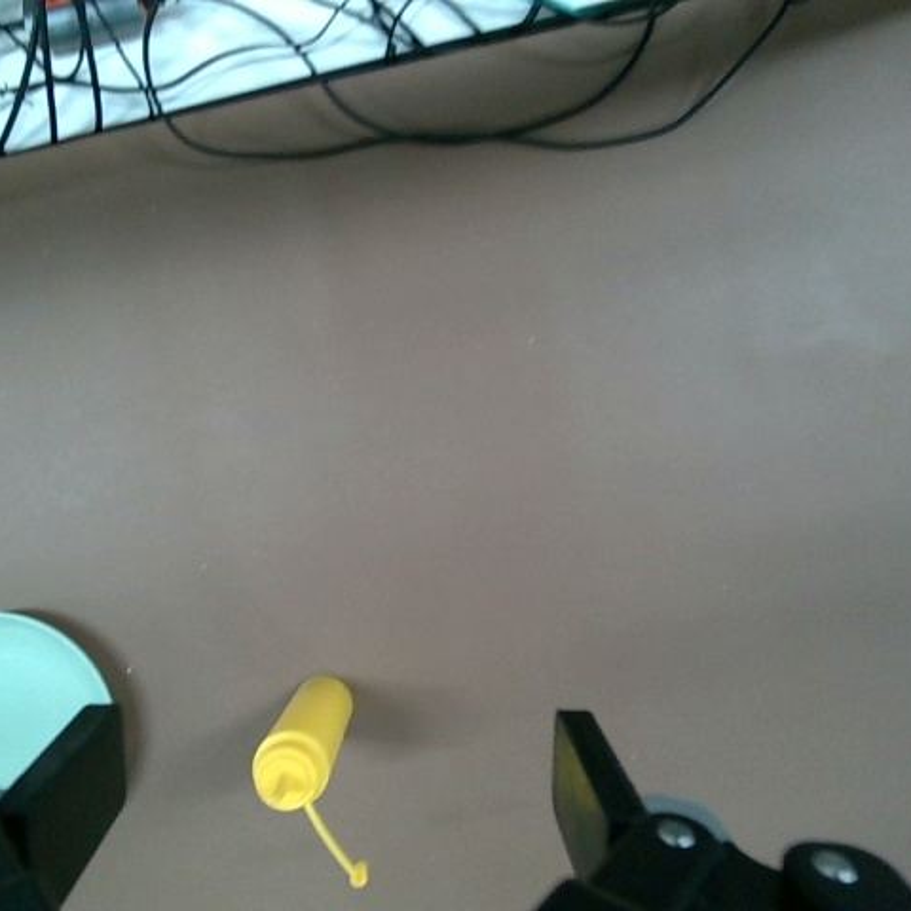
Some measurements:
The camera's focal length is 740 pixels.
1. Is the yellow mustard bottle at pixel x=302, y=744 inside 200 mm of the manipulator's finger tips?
No
